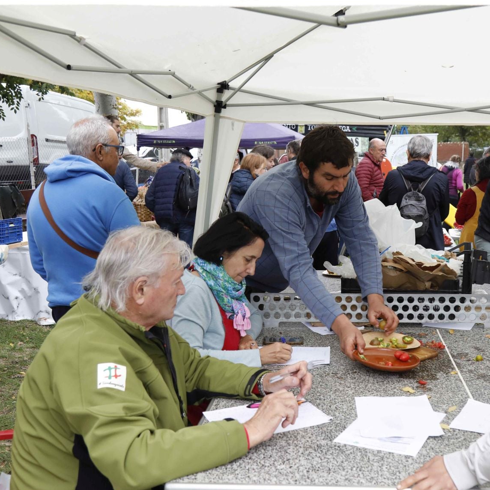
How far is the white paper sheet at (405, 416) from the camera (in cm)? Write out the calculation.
Opposite edges: (357, 417), (444, 415)
Real size ~ 28.1 cm
Apparent size = sqrt((444 - 357)**2 + (417 - 415)**2) = 87 px
Focal length ~ 580 px
Depth = focal length * real size / apparent size = 580 * 28.1 / 87 = 187.3 cm
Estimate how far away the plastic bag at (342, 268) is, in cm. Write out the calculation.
Opposite edges: (324, 266), (353, 266)
Real size ~ 16.2 cm
Apparent size = 353 - 324 = 29 px
Depth = focal length * real size / apparent size = 580 * 16.2 / 29 = 324.0 cm
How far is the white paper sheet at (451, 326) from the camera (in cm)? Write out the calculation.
Opposite edges: (422, 324), (473, 325)
Real size ~ 26.2 cm
Apparent size = sqrt((473 - 422)**2 + (325 - 324)**2) = 51 px
Depth = focal length * real size / apparent size = 580 * 26.2 / 51 = 298.0 cm
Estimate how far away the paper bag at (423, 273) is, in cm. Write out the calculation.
Opposite edges: (381, 271), (456, 273)
Real size ~ 39.6 cm
Apparent size = sqrt((456 - 381)**2 + (273 - 271)**2) = 75 px
Depth = focal length * real size / apparent size = 580 * 39.6 / 75 = 306.2 cm
